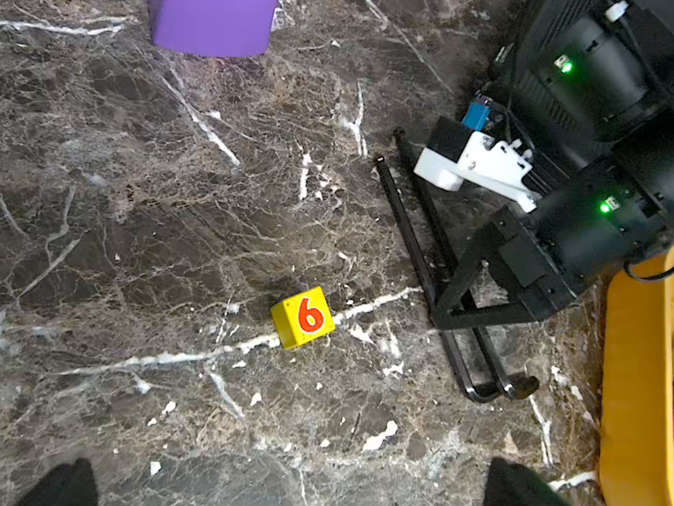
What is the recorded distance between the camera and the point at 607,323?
44.1cm

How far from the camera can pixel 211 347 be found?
0.941 ft

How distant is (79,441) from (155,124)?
192mm

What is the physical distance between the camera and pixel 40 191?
0.27 meters

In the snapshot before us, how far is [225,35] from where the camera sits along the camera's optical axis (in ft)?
1.09

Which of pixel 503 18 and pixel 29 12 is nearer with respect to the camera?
pixel 29 12

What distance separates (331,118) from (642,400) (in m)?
0.32

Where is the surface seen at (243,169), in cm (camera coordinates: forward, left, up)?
(32.8, 6.9, 5.8)

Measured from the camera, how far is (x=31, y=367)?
9.58 inches

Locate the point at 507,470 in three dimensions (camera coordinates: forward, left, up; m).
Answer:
(0.101, -0.035, -0.042)

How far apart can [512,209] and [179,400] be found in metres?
0.23

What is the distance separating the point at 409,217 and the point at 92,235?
0.24 metres

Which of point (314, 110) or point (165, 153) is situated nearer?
point (165, 153)

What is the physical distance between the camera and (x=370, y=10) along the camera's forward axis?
431 millimetres

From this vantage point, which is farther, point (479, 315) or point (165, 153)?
point (479, 315)

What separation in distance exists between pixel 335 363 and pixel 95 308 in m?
0.16

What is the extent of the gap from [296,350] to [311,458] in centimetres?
6.3

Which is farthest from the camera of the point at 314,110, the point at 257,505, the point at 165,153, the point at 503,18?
the point at 503,18

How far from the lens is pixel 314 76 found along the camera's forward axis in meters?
0.38

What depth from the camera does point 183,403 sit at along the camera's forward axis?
10.69 inches

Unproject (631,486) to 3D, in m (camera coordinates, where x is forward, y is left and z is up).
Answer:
(0.364, -0.212, -0.157)

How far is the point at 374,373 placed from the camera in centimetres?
33.2

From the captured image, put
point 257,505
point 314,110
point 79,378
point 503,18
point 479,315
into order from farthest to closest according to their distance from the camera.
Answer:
point 503,18
point 314,110
point 479,315
point 257,505
point 79,378
